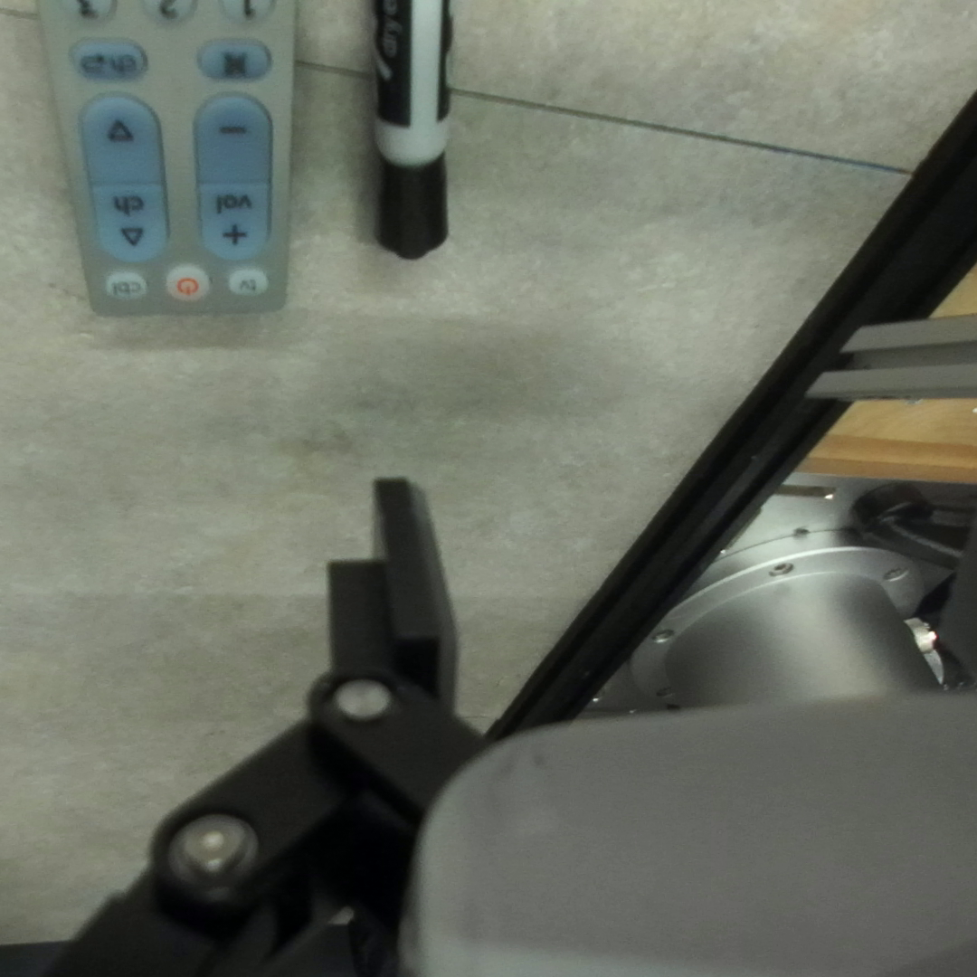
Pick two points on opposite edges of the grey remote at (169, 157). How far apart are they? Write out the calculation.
True span ≈ 4.6 cm
Edge pixels: (66, 157), (289, 157)
Span in the image = 289 - 66 = 223 px
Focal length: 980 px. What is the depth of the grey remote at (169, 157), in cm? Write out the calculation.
Distance from the camera = focal length · true span / span in the image = 980 · 4.6 / 223 = 20.2 cm
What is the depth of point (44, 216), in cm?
23.3
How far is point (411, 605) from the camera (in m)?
0.12
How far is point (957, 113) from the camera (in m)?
0.24
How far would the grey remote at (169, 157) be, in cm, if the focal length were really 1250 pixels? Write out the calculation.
Distance from the camera = focal length · true span / span in the image = 1250 · 4.6 / 223 = 25.8 cm
